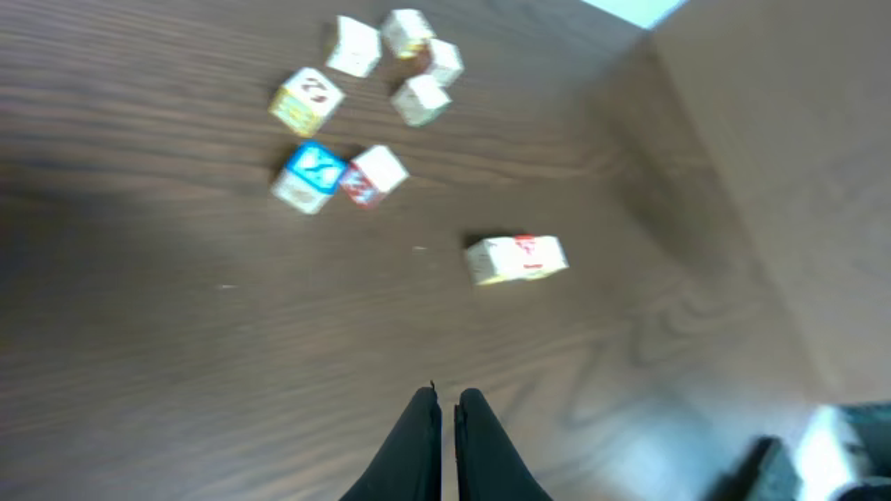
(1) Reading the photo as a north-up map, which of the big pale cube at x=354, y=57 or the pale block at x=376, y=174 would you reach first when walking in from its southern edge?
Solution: the pale block
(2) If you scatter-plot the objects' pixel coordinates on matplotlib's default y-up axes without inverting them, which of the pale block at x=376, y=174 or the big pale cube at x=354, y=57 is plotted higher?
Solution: the pale block
